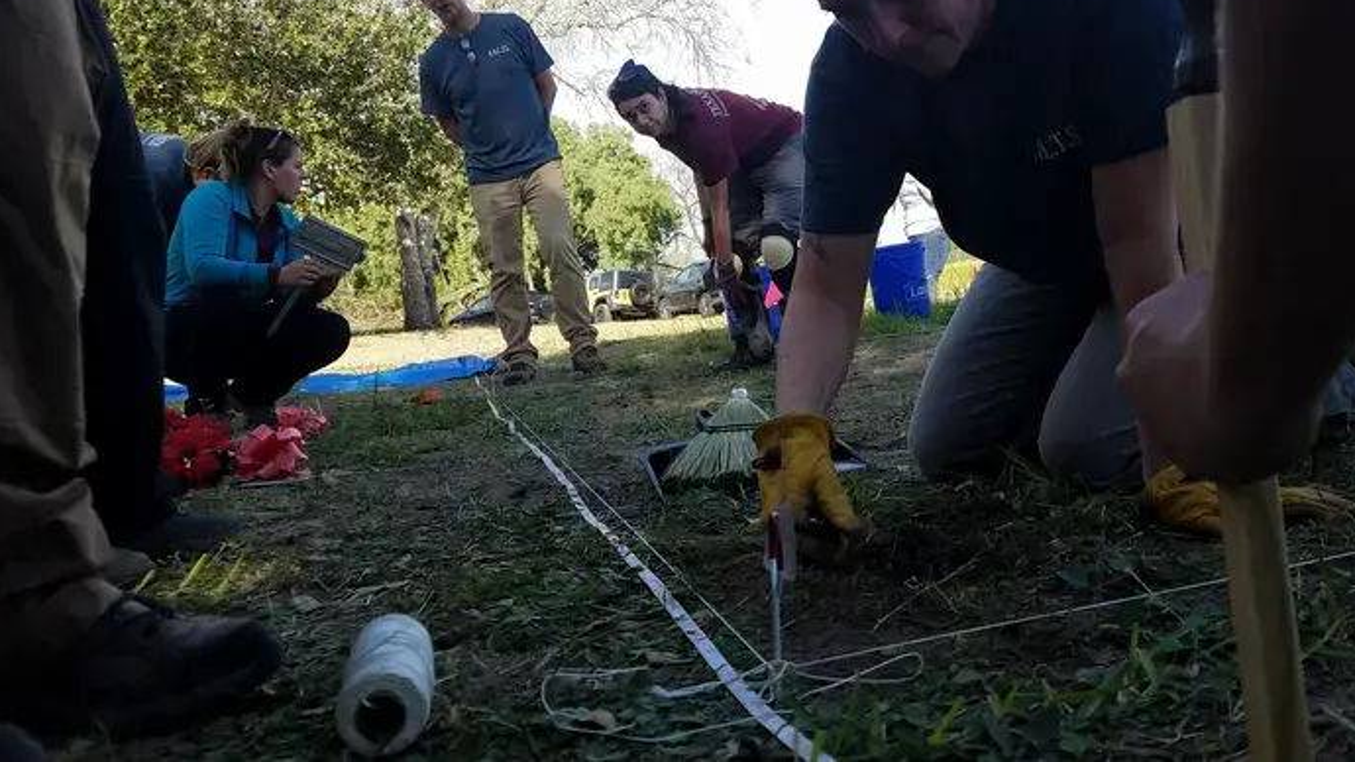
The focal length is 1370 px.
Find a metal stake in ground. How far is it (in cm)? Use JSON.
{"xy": [778, 580], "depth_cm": 124.5}
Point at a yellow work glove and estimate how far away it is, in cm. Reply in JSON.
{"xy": [1202, 503], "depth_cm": 154.9}
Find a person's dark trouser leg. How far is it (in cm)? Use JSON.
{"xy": [118, 270], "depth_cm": 155.7}
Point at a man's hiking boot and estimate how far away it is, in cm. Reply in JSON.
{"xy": [101, 678], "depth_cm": 117.6}
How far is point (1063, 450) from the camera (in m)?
1.870
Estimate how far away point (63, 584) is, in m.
1.173
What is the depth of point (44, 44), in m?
1.142
